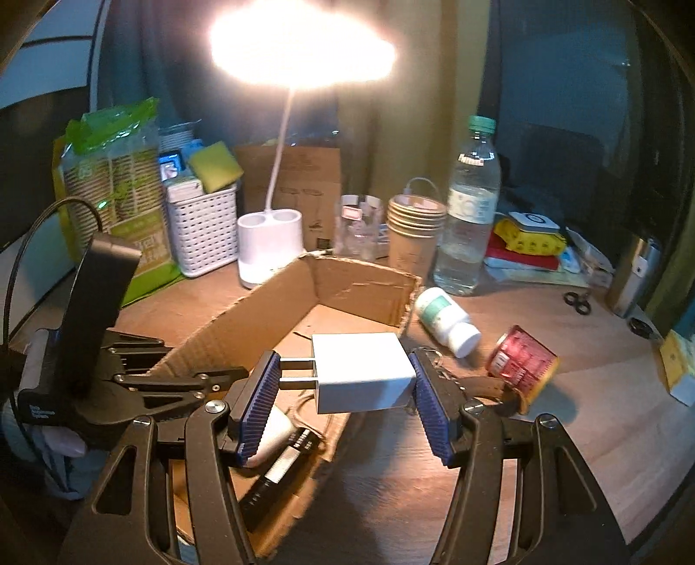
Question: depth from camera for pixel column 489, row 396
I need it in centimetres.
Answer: Pixel column 489, row 396 sits about 19.8 cm away.

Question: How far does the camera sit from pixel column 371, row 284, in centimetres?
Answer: Close to 27.1 cm.

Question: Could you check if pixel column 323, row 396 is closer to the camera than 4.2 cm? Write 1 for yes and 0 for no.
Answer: 0

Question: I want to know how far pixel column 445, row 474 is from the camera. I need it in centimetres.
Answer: Approximately 15.2 cm.

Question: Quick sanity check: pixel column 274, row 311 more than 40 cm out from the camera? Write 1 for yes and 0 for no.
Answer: 0

